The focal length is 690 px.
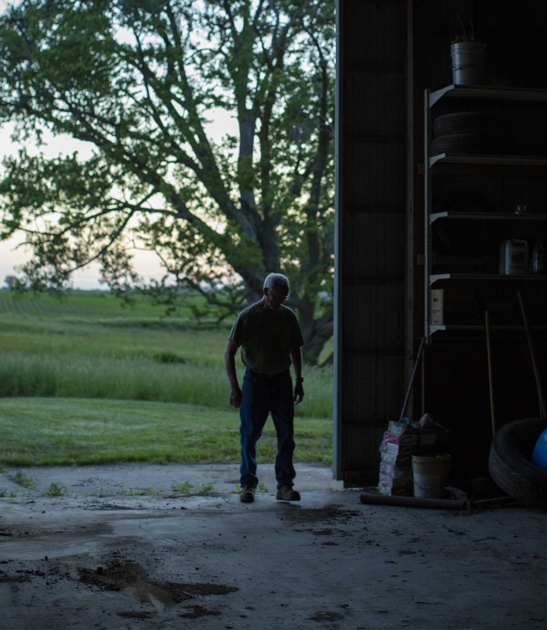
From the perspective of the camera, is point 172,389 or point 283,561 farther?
point 172,389

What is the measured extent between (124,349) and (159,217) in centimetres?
448

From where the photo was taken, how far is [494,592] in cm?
291

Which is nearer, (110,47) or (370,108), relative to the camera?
(370,108)

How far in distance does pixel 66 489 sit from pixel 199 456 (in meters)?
2.05

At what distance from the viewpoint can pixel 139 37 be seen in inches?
539

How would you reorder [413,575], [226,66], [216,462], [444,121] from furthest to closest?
[226,66] → [216,462] → [444,121] → [413,575]

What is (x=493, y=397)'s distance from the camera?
199 inches

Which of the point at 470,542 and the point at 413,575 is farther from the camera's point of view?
the point at 470,542

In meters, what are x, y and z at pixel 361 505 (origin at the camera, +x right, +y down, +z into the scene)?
(0.59, 1.28, 4.64)

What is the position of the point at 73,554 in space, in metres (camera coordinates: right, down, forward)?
(-0.93, 1.11, 3.20)

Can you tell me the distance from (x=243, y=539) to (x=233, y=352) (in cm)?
154

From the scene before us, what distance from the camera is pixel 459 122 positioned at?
503 cm

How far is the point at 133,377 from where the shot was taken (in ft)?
40.1

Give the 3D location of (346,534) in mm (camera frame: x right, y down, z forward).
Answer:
(405, 1221, 3842)

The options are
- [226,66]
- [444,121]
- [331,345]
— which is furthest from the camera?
[331,345]

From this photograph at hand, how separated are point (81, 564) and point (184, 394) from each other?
8.66 meters

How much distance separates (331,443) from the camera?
28.1 feet

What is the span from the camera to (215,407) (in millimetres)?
11352

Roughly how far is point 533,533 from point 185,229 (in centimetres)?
1176

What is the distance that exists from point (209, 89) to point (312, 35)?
91.0 inches

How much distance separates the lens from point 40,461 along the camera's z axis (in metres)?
6.61

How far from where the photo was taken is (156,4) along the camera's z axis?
13.3 m
